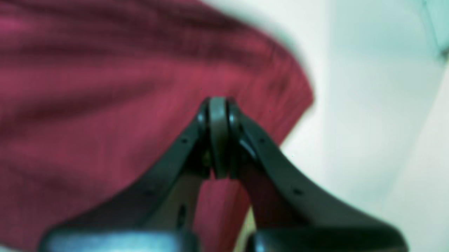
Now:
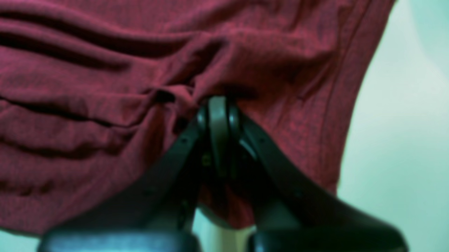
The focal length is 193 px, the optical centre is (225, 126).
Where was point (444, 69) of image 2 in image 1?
hidden
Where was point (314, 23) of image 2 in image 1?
hidden
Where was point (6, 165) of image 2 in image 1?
out of view
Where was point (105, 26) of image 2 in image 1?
[32, 150]
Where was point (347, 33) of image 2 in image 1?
hidden
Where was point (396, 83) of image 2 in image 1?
hidden
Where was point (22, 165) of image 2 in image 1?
out of view
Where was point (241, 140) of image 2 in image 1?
on the gripper
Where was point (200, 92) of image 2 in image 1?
hidden
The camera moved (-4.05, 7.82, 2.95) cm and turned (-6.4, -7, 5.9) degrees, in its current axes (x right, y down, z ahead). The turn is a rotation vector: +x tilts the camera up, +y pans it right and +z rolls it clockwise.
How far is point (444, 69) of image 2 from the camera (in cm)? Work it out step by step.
In image 1: hidden, so can't triangulate
Estimated depth ≈ 13.4 cm
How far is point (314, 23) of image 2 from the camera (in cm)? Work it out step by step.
In image 1: hidden, so can't triangulate
Estimated depth ≈ 13.5 cm
